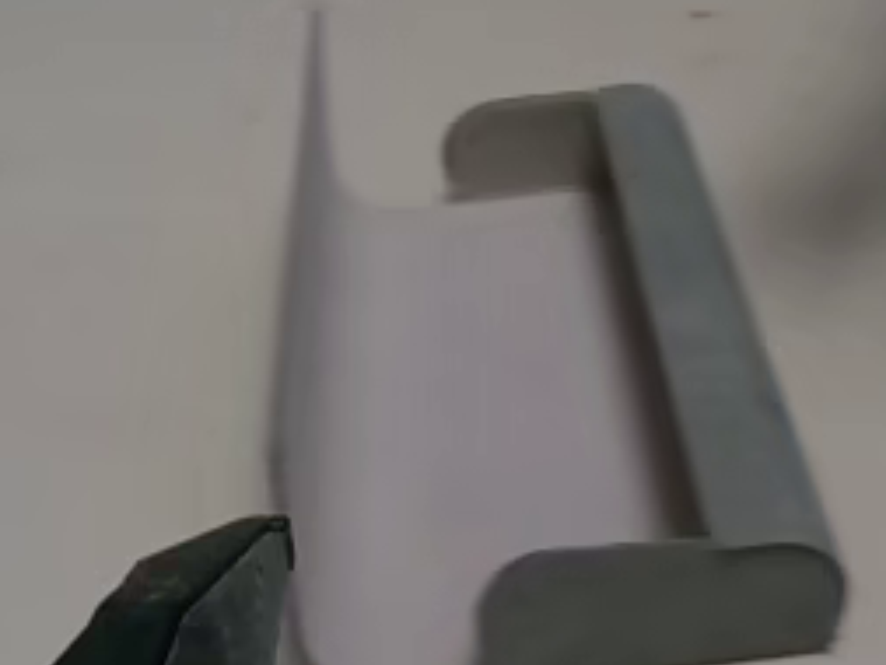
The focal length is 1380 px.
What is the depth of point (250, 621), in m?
0.112
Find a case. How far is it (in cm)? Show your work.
Location: (544, 390)
Edge pixels: (276, 369), (748, 307)
Size in pixels = sqrt((748 - 276)^2 + (369 - 307)^2) = 476 px
Physical size ≈ 9.6 cm
Depth = focal length * physical size / size in pixels = 1380 * 9.6 / 476 = 27.8 cm
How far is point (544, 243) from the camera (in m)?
0.317
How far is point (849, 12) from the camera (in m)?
0.399
